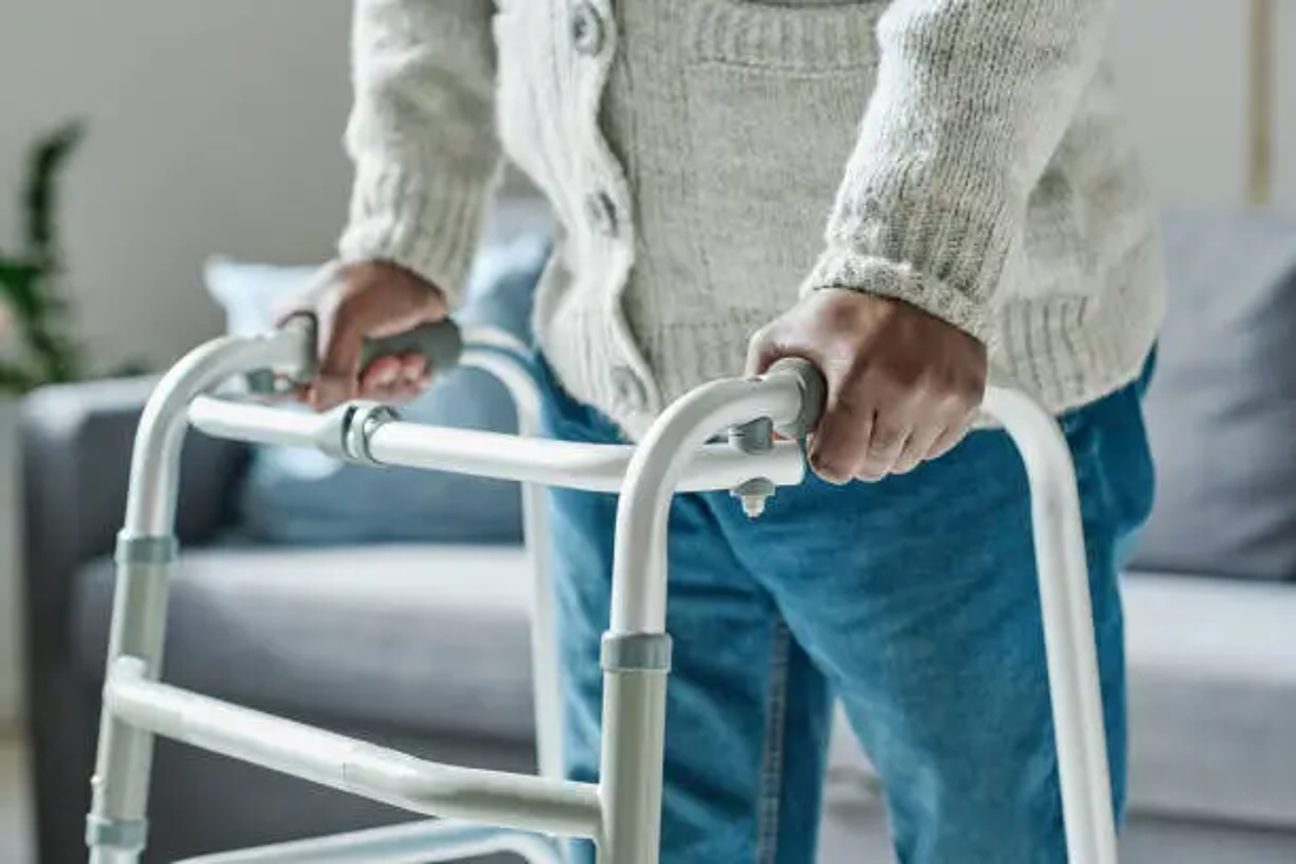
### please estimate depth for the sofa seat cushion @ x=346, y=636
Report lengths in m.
3.70

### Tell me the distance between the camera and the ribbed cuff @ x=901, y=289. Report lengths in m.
1.91

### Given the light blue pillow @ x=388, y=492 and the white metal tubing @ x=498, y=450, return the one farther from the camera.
light blue pillow

